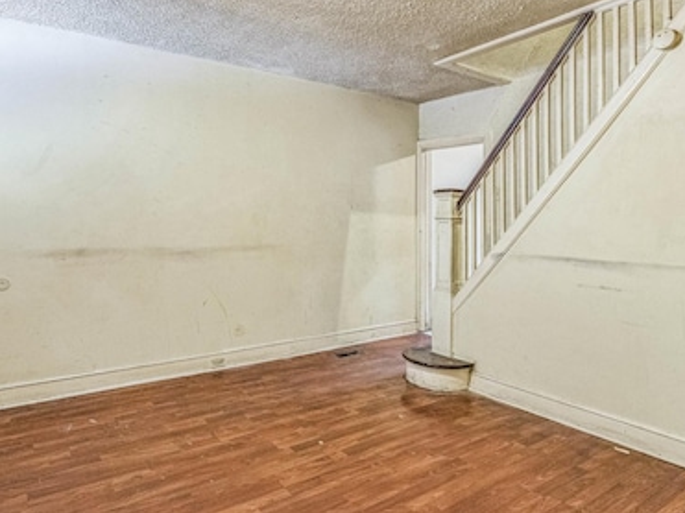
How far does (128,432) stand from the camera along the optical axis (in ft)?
9.21

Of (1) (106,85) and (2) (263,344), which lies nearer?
(1) (106,85)

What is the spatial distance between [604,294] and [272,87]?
3.08 meters

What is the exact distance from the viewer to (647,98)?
101 inches

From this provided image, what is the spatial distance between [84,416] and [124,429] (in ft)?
1.23

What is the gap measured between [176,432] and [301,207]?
2.27m

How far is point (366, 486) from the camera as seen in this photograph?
2.31 m

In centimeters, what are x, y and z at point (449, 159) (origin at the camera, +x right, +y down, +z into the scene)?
(126, -119, 551)

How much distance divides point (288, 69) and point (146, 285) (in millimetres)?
2209

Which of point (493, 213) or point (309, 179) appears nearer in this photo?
point (493, 213)

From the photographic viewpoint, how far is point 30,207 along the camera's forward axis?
305 cm

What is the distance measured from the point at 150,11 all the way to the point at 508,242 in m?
2.85

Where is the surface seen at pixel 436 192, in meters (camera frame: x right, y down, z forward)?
(0.74, -0.53, 3.72)

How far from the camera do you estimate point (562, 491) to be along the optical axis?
2.31 m

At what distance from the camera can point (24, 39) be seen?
2.93 meters

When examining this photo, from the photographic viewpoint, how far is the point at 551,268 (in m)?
3.08

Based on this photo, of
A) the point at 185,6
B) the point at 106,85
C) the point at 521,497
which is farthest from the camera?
the point at 106,85

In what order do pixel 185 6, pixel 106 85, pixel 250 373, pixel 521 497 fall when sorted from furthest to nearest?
pixel 250 373 > pixel 106 85 > pixel 185 6 > pixel 521 497

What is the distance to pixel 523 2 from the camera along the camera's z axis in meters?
2.75

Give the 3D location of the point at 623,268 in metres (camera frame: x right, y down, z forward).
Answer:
(1.59, 0.05, 2.75)

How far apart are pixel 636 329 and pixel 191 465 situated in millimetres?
2522

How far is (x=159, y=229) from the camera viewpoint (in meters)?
3.62
